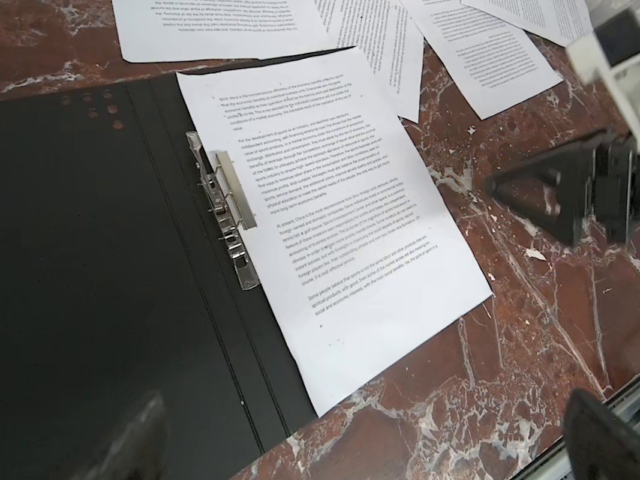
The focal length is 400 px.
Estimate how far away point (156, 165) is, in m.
0.340
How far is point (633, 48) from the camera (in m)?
0.273
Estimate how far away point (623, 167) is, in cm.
27.0
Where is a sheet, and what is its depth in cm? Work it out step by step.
Position in the image: (372, 276)
Endpoints: (280, 64), (404, 354)
Size in pixels = sqrt((404 - 280)^2 + (354 - 64)^2) = 315 px
Real size ≈ 29.6 cm
Depth = focal length * real size / size in pixels = 400 * 29.6 / 315 = 37.6 cm
